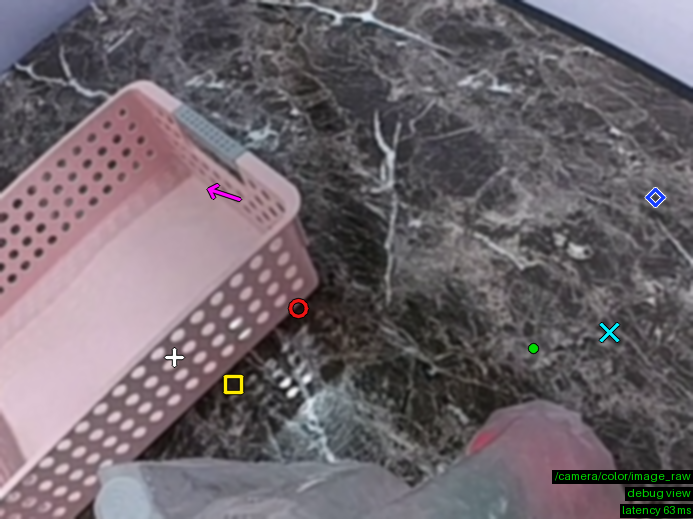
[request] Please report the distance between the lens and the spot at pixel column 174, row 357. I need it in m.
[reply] It's about 0.353m away.
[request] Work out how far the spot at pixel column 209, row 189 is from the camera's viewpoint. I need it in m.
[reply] 0.494m, roughly.
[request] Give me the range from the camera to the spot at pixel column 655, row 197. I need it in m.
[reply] The camera is 0.407m from the spot at pixel column 655, row 197.
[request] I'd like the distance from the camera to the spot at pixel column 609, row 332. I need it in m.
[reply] 0.364m or so.
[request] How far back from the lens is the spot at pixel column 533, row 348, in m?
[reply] It's 0.371m away.
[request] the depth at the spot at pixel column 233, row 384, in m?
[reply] 0.402m.
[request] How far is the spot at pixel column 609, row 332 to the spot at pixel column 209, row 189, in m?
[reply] About 0.307m apart.
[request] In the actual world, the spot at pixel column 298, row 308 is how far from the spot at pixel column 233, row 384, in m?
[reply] Approximately 0.065m.
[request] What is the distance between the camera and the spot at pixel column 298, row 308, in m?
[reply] The depth is 0.422m.
